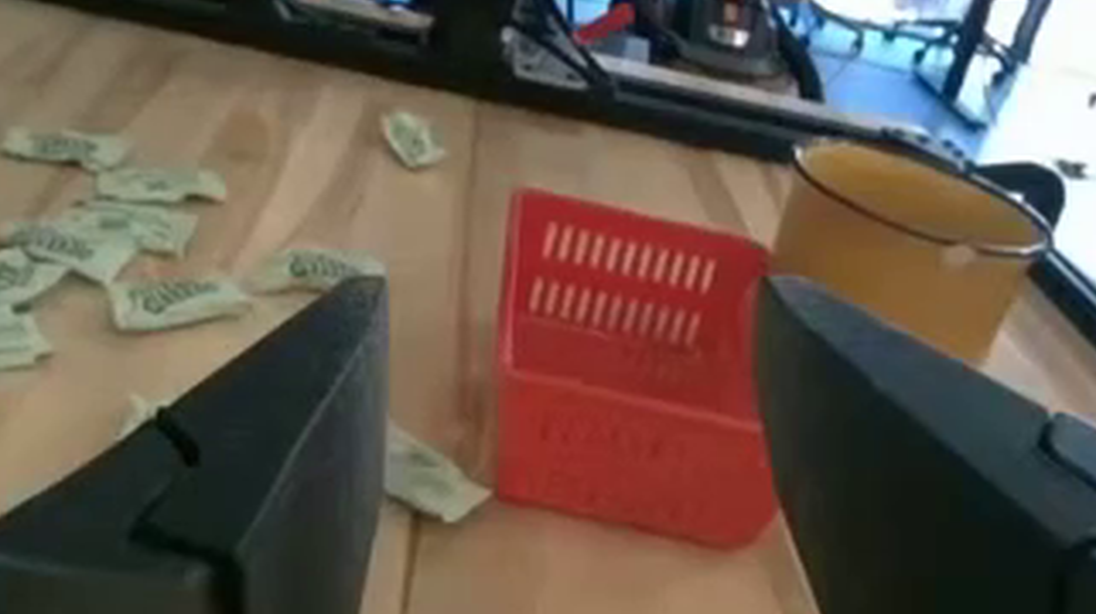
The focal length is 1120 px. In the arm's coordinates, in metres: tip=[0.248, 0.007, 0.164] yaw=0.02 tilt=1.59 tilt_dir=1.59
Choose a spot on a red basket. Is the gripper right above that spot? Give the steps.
Red basket: pixel (629, 438)
Spot straight below the gripper: below the image
Error right in the image ≈ 0.060 m
Error up in the image ≈ 0.201 m
Image right, in the arm's axes = (cos(yaw), sin(yaw)) = (cos(0.02), sin(0.02)) = (1.000, 0.020)
Image up, in the arm's axes = (-sin(yaw), cos(yaw)) = (-0.020, 1.000)
Move = error right × image right + error up × image up = 0.060 × (1.000, 0.020) + 0.201 × (-0.020, 1.000) = (0.056, 0.202) m
Goal = tip + move = (0.248, 0.007) + (0.056, 0.202) = (0.304, 0.209) m
Distance to move = √(0.056² + 0.202²) = 0.210 m
Lined up (within 0.02 m)? 0.210 ≥ 0.02, so no
